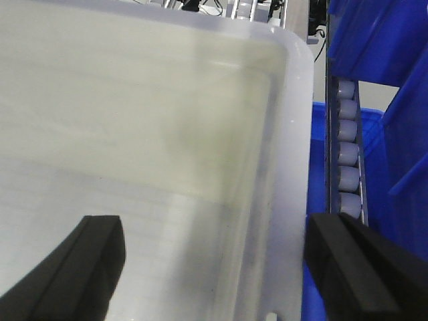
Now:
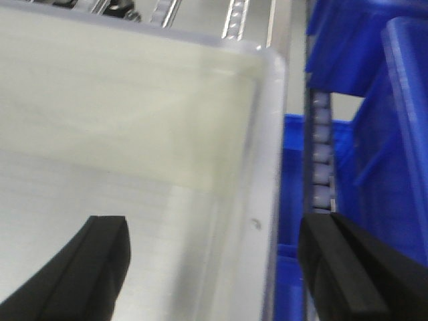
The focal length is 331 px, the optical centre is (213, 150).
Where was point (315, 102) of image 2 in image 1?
[339, 92]
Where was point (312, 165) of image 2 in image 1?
[337, 168]
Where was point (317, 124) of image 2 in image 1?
[343, 118]
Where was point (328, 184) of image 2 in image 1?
[357, 192]
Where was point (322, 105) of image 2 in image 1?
[348, 97]
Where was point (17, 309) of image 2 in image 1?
on the gripper
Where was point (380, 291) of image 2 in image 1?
on the gripper
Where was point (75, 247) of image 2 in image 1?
on the gripper
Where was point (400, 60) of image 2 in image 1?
out of view
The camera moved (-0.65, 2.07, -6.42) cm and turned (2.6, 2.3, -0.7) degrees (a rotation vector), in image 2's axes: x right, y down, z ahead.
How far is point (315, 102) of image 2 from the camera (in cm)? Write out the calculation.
Same point in image 1: (339, 92)
Lens distortion: small
Corrected for the turn = (339, 92) rotated by (-2.6, -2.3, 0.7) degrees = (324, 110)
Shift in x = 324 - 315 = 9 px, too small to triangulate
Estimated depth ~ 55.4 cm
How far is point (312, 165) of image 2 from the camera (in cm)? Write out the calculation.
Same point in image 1: (337, 168)
Lens distortion: small
Corrected for the turn = (337, 168) rotated by (-2.6, -2.3, 0.7) degrees = (322, 184)
Shift in y = 184 - 165 = 19 px
Pixels from centre = 184 - 150 = 34 px
Depth = (focal length * move down - pixels from centre * move ahead) / shift = (331 * 2.07 - 34 * (-6.42)) / 19 = (685.17 - (-218.28)) / 19 = 903.45 / 19 = 47.6 cm
